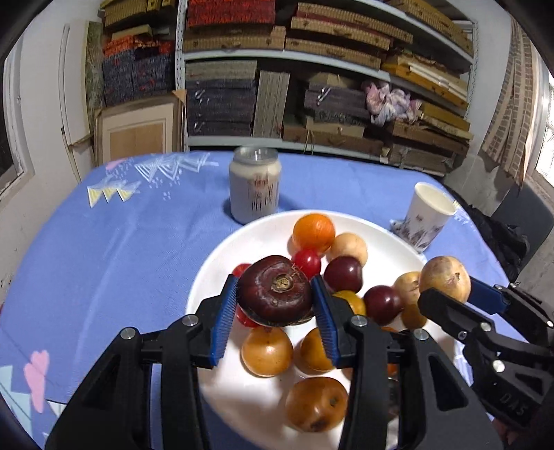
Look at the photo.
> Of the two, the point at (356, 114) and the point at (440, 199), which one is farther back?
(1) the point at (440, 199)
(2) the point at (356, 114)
(2) the point at (356, 114)
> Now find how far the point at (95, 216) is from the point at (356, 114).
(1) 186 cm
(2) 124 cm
(2) 124 cm
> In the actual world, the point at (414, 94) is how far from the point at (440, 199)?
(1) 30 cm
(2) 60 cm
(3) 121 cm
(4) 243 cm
(3) 121 cm
